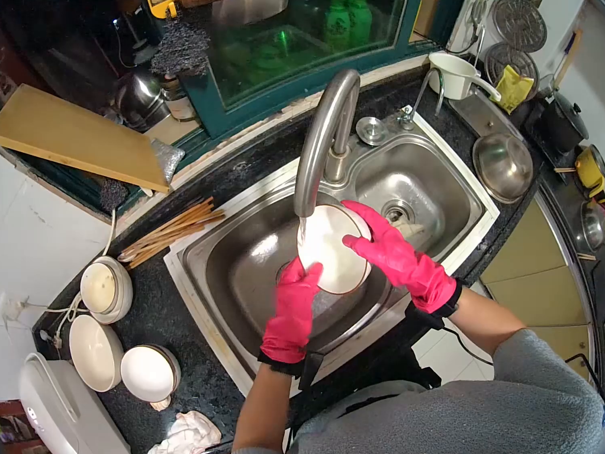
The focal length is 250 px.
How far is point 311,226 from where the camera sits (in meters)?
0.458

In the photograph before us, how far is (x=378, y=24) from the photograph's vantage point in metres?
0.608

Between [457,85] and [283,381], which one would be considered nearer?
[283,381]

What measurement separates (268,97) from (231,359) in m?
0.546

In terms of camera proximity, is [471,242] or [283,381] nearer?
[283,381]

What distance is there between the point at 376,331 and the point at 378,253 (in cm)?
21.7

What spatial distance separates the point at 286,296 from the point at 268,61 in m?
0.556

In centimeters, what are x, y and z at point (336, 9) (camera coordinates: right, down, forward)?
(7.6, -50.6, 40.3)

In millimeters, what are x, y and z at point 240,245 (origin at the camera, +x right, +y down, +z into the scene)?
(-172, 52, 665)

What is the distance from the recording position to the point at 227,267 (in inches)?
25.10

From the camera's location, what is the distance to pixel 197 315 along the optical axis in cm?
45.7

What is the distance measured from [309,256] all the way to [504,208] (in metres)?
0.572

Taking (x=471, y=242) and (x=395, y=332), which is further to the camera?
(x=471, y=242)

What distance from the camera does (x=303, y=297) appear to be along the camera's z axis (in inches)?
15.70

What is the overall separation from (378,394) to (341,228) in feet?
1.175

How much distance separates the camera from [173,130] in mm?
500

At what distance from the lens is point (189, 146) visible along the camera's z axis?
0.478 meters

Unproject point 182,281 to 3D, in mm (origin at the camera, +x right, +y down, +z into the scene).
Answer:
(-260, 118, 478)

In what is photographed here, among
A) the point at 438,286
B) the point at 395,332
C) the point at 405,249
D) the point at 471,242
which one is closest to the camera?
the point at 438,286

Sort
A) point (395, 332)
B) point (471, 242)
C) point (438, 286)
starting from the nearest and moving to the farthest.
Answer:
1. point (438, 286)
2. point (395, 332)
3. point (471, 242)

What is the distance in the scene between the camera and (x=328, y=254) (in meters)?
0.465

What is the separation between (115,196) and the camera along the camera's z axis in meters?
0.421

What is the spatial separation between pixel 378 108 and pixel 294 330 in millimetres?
597
